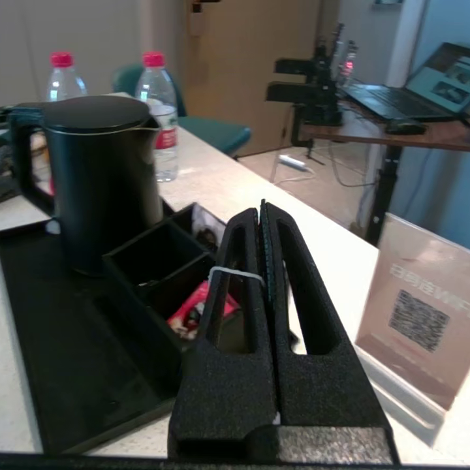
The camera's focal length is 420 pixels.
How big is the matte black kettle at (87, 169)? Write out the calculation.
Actual span ≈ 21.1 cm
Opposite edges: (80, 97), (99, 273)
Span in pixels = sqrt((99 - 80)^2 + (273 - 97)^2) = 177 px
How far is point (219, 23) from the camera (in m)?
2.285
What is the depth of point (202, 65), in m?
2.355
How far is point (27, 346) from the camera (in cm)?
41.6
